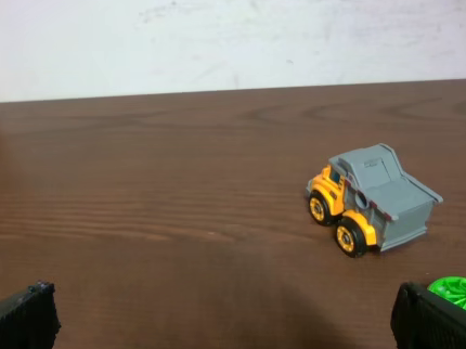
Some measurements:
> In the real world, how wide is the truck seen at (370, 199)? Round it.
9 centimeters
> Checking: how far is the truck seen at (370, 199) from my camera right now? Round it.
27 centimeters
